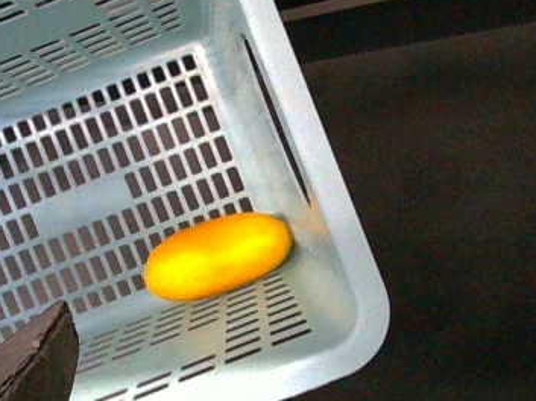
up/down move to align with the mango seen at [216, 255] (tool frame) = down: 20.8 centimetres
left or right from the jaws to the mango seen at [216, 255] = left
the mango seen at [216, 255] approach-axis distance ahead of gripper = 29.1 centimetres
